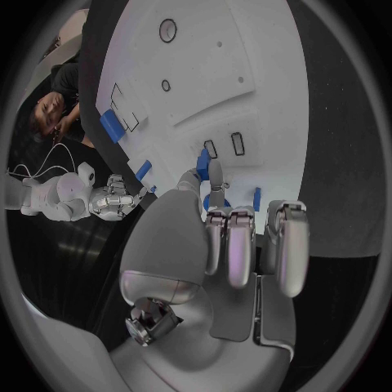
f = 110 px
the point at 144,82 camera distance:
4 inches
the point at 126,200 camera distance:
10 inches
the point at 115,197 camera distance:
9 inches
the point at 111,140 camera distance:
11 inches
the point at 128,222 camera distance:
44 inches
